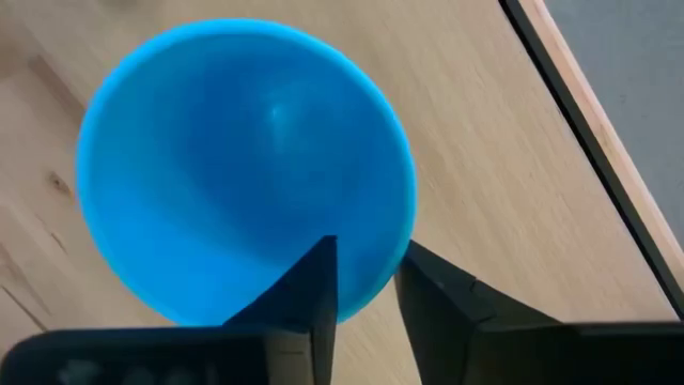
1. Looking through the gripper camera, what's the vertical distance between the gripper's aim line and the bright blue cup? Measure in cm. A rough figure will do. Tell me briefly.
Target offset 2 centimeters up.
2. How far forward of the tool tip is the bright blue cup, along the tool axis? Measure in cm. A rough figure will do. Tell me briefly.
The bright blue cup is 3 centimeters ahead.
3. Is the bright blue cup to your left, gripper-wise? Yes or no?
Yes
